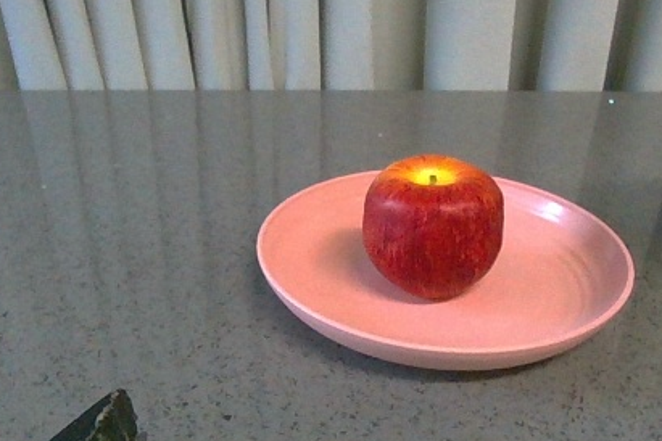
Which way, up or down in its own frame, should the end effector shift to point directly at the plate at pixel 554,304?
In the gripper frame, the vertical direction toward the plate at pixel 554,304 is down.
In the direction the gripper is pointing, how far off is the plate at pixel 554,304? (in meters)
0.198 m in the pointing direction.
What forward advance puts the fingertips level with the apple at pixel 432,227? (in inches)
7.5 in.
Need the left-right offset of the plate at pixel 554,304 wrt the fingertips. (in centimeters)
It's 10.4 cm to the right.
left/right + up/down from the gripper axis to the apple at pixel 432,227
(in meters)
Move 0.036 m to the right and 0.065 m down.
